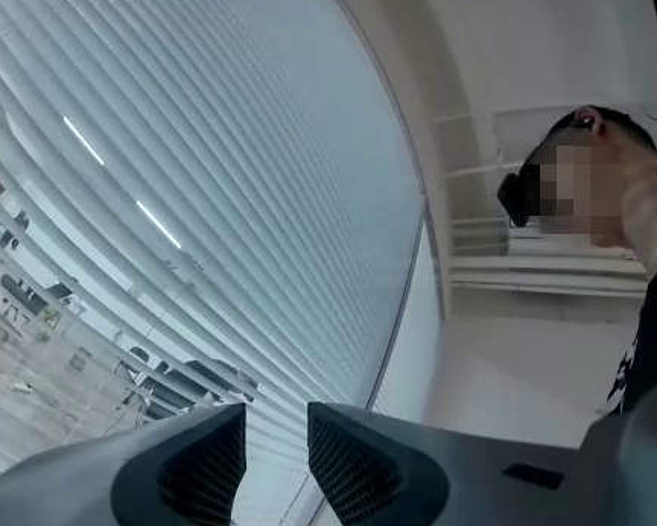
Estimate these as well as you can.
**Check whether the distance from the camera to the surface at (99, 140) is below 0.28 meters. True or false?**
true

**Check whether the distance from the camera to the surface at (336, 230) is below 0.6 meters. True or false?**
true

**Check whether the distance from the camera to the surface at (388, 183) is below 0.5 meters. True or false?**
false

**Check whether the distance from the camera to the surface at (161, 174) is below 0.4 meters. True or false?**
true

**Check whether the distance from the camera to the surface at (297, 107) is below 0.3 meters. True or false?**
false

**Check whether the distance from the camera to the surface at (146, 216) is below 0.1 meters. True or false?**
false

